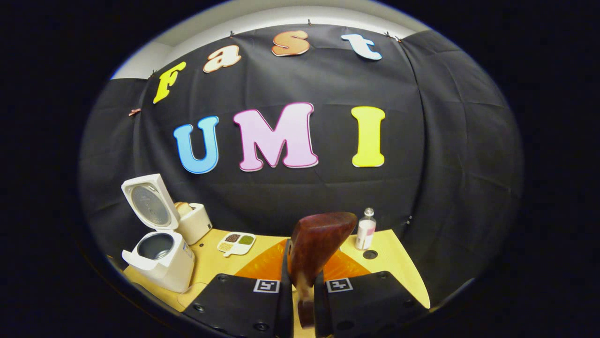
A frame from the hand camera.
<question>From the camera, how far is pixel (380, 227), in millimetres? Roughly is fine.</question>
<answer>About 731mm</answer>
<question>Estimate the distance from the camera to pixel (330, 265). Answer in millimetres. Roughly is fine.</question>
<answer>About 87mm</answer>
<question>Who is nearer to the camera, pixel (317, 247) or pixel (319, 149)?</question>
<answer>Pixel (317, 247)</answer>
<question>How far does pixel (178, 212) lie from the point of view of this shot, in millimetres? Roughly is fine.</question>
<answer>About 487mm</answer>
<question>How far back from the lens is pixel (266, 245), in millimetres? Roughly is fine.</question>
<answer>About 561mm</answer>
<question>What's the depth to pixel (412, 119), in millimetres? Roughly is fine.</question>
<answer>About 584mm</answer>
